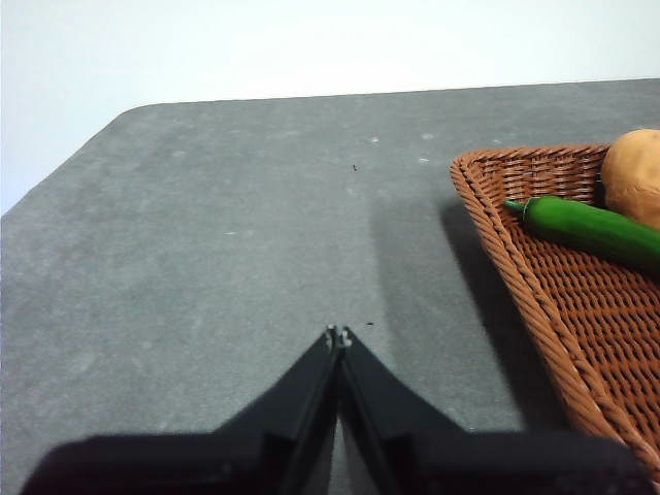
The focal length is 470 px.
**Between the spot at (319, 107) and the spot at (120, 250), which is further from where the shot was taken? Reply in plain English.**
The more distant is the spot at (319, 107).

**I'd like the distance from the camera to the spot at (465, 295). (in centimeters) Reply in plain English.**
It's about 32.6 cm away.

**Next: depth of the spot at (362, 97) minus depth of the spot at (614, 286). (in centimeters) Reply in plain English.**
42.5 cm behind.

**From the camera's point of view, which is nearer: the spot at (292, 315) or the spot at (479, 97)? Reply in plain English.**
The spot at (292, 315) is in front.

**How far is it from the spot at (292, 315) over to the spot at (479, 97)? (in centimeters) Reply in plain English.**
Best guess: 53.3 cm.

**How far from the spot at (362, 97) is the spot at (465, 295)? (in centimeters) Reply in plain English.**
approx 49.1 cm

